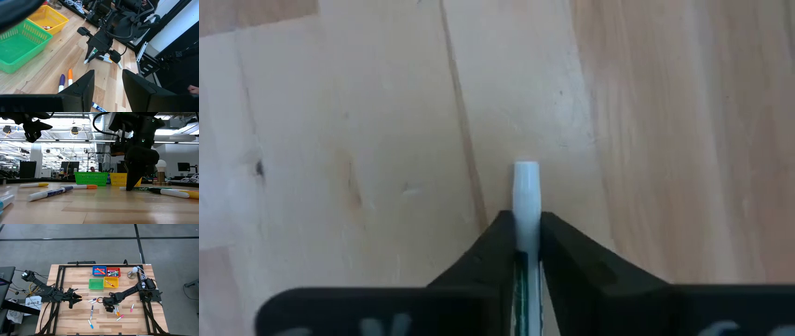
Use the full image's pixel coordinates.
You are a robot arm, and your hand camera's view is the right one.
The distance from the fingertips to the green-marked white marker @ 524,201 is 0.9 cm.
